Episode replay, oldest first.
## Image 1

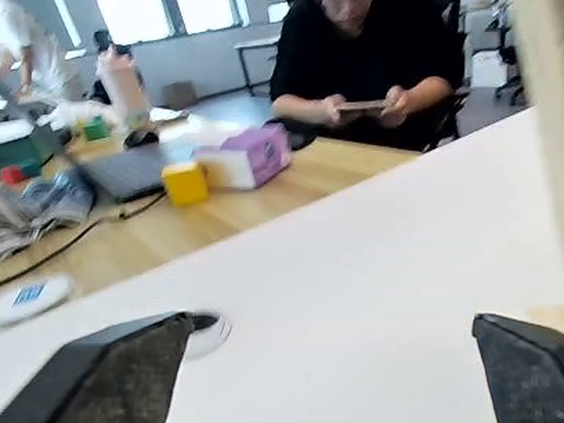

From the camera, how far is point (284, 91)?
Roughly 1248 millimeters.
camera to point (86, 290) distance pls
Roughly 459 millimeters.
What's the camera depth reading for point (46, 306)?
Roughly 432 millimeters.
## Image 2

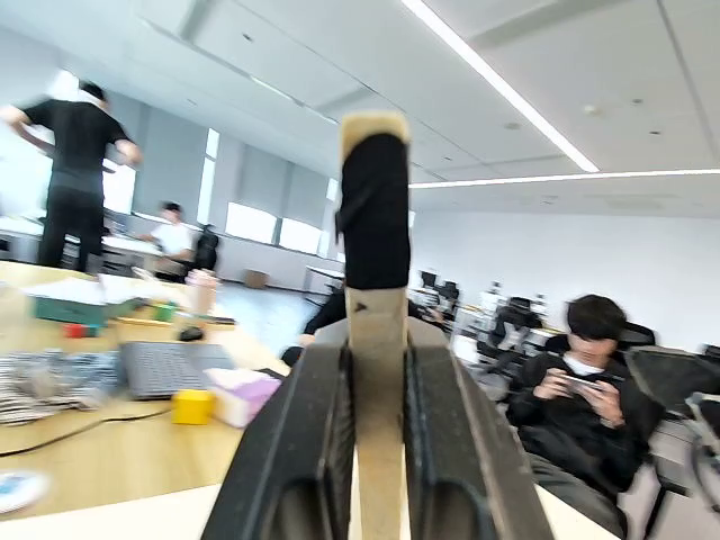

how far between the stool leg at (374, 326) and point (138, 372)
Roughly 848 millimeters.
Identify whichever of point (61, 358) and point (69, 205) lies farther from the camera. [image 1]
Point (69, 205).
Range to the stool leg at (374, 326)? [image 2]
Roughly 72 millimeters.
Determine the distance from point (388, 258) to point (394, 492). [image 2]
Roughly 67 millimeters.
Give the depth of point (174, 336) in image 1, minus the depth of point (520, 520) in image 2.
43 millimeters.
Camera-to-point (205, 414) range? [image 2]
Roughly 631 millimeters.
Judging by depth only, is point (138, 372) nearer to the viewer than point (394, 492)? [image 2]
No.
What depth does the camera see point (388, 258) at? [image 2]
Roughly 67 millimeters.
